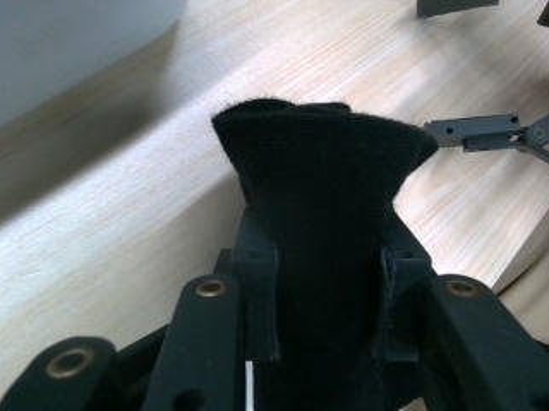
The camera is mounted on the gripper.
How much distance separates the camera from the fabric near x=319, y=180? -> 7.2 centimeters
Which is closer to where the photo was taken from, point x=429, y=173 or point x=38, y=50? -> point x=38, y=50
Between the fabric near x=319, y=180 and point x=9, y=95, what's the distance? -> 8.9 centimeters
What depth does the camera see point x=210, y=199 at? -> 15.1 centimeters
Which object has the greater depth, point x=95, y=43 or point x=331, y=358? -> point x=95, y=43
